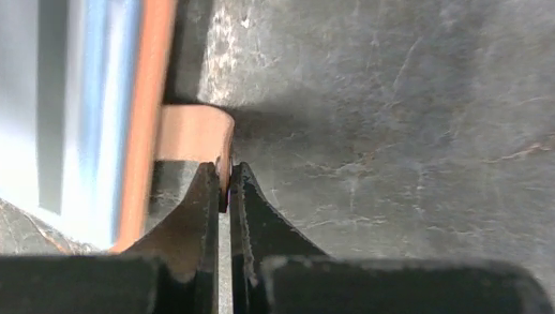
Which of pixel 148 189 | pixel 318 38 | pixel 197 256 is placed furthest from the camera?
pixel 148 189

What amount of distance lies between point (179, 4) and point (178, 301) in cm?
12.3

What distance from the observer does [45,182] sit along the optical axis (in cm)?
16.5

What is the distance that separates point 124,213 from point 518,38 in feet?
0.45

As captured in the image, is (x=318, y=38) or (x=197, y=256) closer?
(x=197, y=256)

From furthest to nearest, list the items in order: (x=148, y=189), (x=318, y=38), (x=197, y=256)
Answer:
(x=148, y=189)
(x=318, y=38)
(x=197, y=256)

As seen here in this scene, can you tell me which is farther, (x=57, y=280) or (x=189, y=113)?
(x=189, y=113)

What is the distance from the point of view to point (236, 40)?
5.75 inches

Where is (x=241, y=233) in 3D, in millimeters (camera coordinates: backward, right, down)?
(-91, -7, 15)

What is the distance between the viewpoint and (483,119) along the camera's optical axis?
5.37 inches

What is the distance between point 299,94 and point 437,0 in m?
0.05

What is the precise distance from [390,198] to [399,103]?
32 mm

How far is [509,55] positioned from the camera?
128 millimetres

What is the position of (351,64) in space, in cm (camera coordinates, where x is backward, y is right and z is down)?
(-14.0, 2.2, -2.8)

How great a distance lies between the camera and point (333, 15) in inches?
5.34

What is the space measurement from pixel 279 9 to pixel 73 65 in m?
0.07

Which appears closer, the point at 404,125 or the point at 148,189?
the point at 404,125

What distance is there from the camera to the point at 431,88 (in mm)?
137

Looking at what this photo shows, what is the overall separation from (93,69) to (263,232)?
8.4 cm

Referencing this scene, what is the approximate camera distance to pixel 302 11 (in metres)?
0.14

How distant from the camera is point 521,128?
13.5cm

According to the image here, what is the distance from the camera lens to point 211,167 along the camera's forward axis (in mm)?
139

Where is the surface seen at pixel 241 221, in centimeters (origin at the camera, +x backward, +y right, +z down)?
(-9.7, -0.8, 1.3)
